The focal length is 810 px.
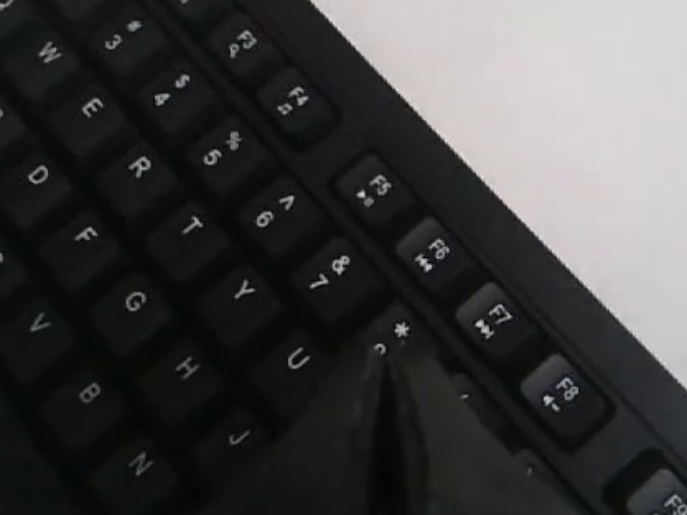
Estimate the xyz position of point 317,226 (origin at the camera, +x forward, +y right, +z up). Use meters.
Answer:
(0.176, -0.006, 0.007)

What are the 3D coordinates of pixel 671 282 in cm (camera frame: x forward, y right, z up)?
(18.8, 7.7, -0.6)

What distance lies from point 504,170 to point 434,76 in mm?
30

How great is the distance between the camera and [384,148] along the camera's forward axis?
180 mm

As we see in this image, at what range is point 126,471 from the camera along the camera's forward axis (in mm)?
171

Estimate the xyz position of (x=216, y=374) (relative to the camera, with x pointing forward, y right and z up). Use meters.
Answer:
(0.172, -0.026, -0.024)

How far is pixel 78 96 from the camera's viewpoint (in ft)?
0.62

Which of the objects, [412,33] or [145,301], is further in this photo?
[412,33]

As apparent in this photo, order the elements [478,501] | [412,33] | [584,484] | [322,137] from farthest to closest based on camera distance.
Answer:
[412,33], [322,137], [584,484], [478,501]

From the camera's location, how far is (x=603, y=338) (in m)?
0.17

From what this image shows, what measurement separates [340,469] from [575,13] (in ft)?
0.53

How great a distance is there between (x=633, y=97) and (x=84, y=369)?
14.4cm

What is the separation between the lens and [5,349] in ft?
0.59

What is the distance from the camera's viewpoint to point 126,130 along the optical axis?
186 mm

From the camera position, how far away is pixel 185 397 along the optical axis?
172 mm

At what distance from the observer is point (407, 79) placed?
0.669 feet

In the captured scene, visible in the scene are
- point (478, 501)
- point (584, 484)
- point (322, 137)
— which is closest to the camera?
point (478, 501)

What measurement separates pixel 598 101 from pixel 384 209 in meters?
0.07

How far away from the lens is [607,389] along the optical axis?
164 mm

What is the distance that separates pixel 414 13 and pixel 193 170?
0.07m

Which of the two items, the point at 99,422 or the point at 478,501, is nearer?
the point at 478,501

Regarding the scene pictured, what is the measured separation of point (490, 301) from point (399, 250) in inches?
0.86
